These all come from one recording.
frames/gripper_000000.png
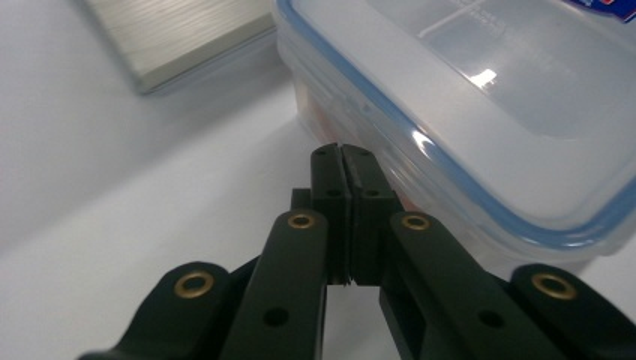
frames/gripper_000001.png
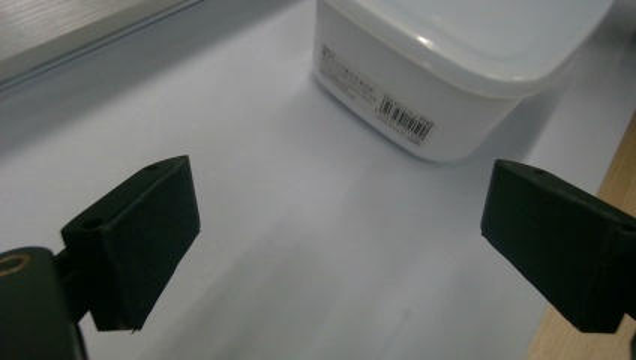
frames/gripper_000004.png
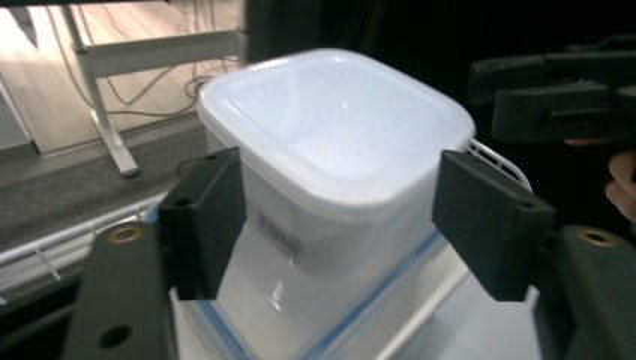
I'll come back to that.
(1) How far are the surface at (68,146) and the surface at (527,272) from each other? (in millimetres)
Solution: 1757 mm.
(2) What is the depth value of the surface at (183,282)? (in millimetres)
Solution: 80 mm.
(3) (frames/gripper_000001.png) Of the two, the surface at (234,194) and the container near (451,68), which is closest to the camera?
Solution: The container near (451,68).
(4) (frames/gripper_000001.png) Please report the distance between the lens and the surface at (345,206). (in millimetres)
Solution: 155 mm.
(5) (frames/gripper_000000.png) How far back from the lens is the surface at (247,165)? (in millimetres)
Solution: 158 mm.
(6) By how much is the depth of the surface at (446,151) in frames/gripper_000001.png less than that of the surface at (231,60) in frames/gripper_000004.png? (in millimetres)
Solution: 1953 mm.
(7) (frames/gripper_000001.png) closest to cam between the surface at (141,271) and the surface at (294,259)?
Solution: The surface at (141,271).
